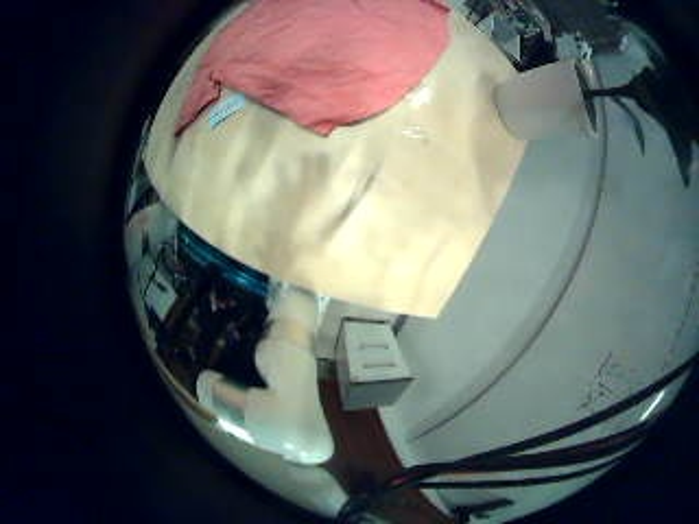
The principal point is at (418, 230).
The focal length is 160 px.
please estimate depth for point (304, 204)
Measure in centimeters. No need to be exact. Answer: approx. 23 centimeters
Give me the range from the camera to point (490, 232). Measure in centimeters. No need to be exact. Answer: approx. 87 centimeters
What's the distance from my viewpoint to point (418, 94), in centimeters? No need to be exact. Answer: approx. 25 centimeters
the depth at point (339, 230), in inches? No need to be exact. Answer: approx. 10 inches
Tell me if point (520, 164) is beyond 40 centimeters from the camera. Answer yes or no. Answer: yes
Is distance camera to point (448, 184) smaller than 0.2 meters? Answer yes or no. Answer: no
